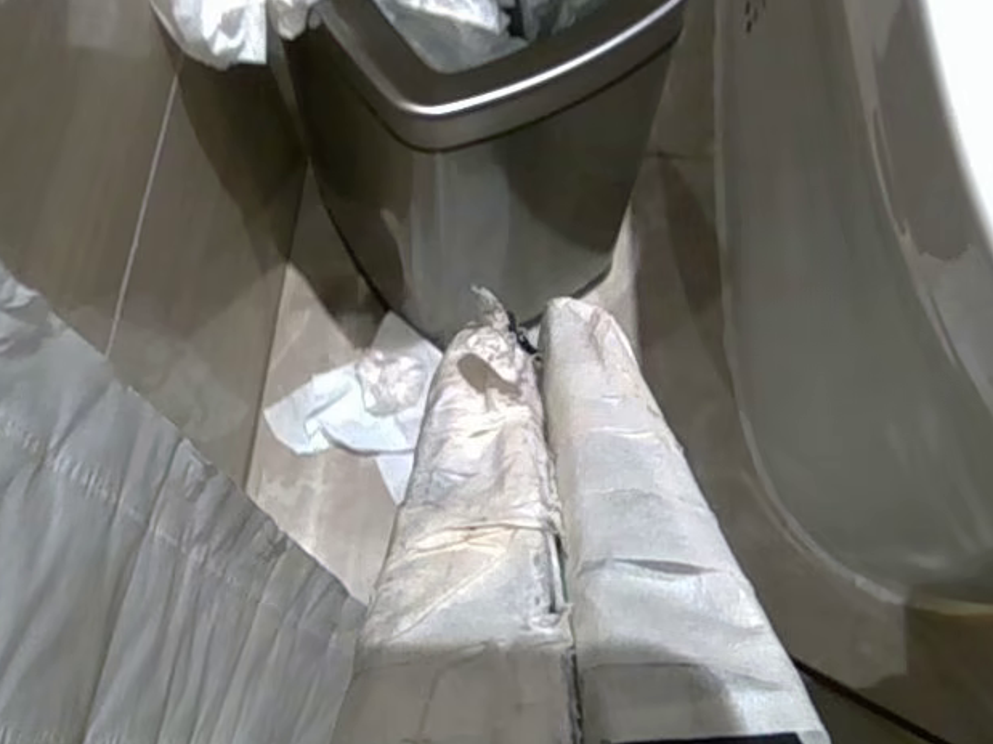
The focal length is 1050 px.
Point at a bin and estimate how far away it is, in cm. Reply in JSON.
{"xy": [477, 133], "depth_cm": 51.3}
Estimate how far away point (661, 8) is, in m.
0.507
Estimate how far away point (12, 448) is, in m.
0.193
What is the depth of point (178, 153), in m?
0.555
